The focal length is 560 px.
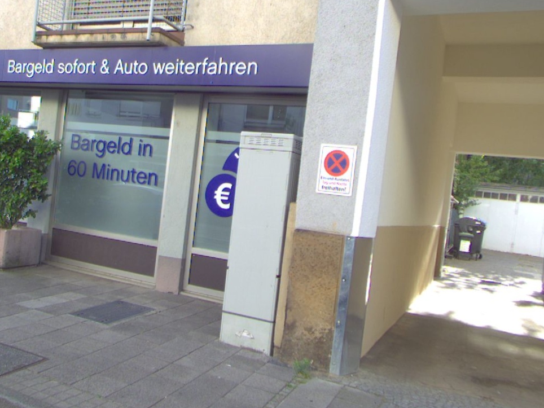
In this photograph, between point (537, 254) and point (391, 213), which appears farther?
point (537, 254)

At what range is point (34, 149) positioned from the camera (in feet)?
23.5

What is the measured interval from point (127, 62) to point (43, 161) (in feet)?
5.58

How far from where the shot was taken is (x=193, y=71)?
6287 millimetres

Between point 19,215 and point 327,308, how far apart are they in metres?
4.58

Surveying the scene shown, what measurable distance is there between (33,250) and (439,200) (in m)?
8.29

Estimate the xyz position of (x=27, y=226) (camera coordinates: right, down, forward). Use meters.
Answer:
(-3.57, 0.32, 7.71)

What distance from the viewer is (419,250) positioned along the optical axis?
360 inches

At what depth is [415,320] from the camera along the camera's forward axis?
788 cm

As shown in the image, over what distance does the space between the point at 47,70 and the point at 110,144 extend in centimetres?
124

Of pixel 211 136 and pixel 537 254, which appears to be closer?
pixel 211 136

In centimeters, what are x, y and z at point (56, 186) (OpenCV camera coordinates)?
(-306, -24, 758)

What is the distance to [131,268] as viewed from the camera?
280 inches

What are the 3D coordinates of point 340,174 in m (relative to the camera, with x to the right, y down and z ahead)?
(0.54, -0.23, 4.76)

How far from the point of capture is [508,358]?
255 inches

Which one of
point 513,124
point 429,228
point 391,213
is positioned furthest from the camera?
point 513,124

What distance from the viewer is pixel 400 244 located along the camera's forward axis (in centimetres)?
695

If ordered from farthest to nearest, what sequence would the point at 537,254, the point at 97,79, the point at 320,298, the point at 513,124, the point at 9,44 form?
the point at 537,254
the point at 513,124
the point at 9,44
the point at 97,79
the point at 320,298

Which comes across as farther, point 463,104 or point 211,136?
point 463,104

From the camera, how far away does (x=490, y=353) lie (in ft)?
21.5

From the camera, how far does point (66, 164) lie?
779 cm

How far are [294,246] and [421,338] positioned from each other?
270 centimetres

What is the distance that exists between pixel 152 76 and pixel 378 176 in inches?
119
